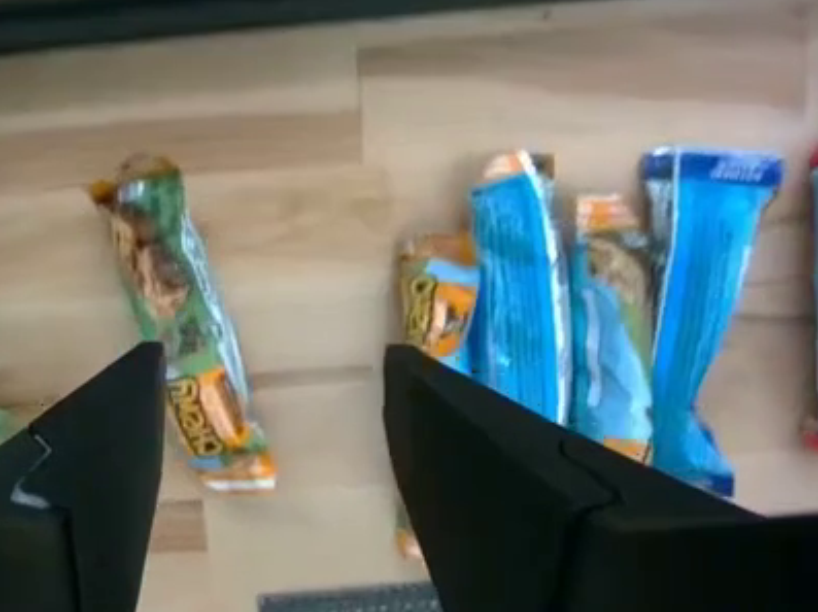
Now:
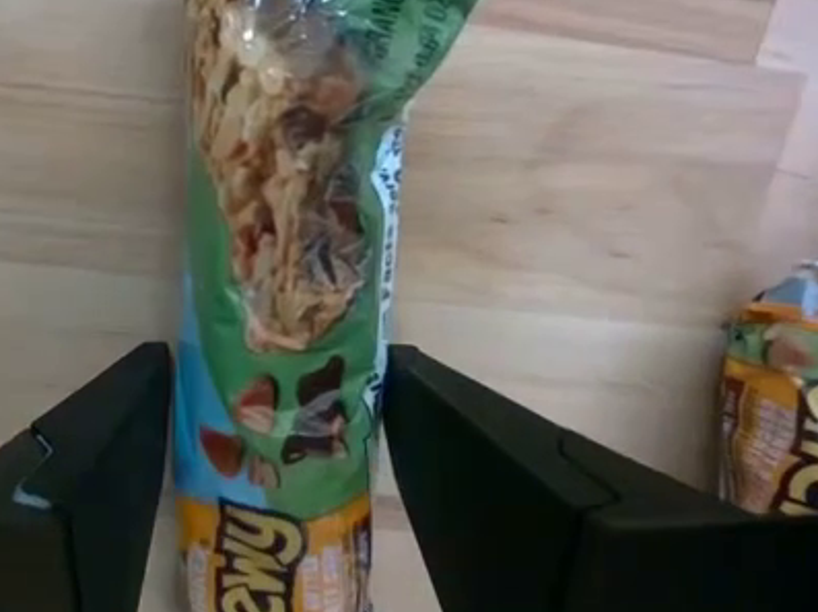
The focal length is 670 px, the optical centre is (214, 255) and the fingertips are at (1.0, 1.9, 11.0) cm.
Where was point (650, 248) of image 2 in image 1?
[351, 239]
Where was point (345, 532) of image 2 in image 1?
[214, 379]
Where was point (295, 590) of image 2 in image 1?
[203, 407]
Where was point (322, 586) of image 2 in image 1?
[213, 402]
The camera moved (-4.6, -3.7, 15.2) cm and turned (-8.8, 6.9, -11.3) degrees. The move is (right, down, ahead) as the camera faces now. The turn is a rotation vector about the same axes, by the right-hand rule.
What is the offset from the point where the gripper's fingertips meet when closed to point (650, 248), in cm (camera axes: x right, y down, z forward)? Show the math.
Same point in image 1: (351, 239)
Lens distortion: small
Corrected for the turn = (351, 239) rotated by (8.8, -6.9, 11.3) degrees = (281, 156)
Parallax in x = 281 - 650 = -369 px
Pixels from centre = 281 - 214 = 67 px
Depth = (focal length * move right - pixels from centre * move ahead) / parallax = (670 * (-4.6) - 67 * 15.2) / (-369) = (-3082 - 1018.4) / (-369) = -4100.4 / (-369) = 11.1 cm
Right of the camera = (x - centre x) * depth / focal length = (650 - 214) * 11.1 / 670 = 7.2 cm
Down from the camera = (y - centre y) * depth / focal length = (248 - 255) * 11.1 / 670 = -0.1 cm
Offset = (right, down, depth) - fingertips = (7.2, -0.1, 11.1) - (1.0, 1.9, 11.0) = (6.2, -2.0, 0.1) cm
If I closed now, would that point be between the fingertips? no
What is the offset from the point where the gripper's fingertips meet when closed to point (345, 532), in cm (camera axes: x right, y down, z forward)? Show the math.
Same point in image 1: (214, 379)
Lens distortion: small
Corrected for the turn = (214, 379) rotated by (8.8, -6.9, 11.3) degrees = (120, 266)
Parallax in y = 266 - 532 = -266 px
Pixels from centre = 266 - 255 = 11 px
Depth = (focal length * move down - pixels from centre * move ahead) / parallax = (670 * (-3.7) - 11 * 15.2) / (-266) = (-2479 - 167.2) / (-266) = -2646.2 / (-266) = 9.9 cm
Right of the camera = (x - centre x) * depth / focal length = (345 - 214) * 9.9 / 670 = 1.9 cm
Down from the camera = (y - centre y) * depth / focal length = (532 - 255) * 9.9 / 670 = 4.1 cm
Offset = (right, down, depth) - fingertips = (1.9, 4.1, 9.9) - (1.0, 1.9, 11.0) = (0.9, 2.2, -1.1) cm
If I closed now, would that point be between the fingertips? maybe
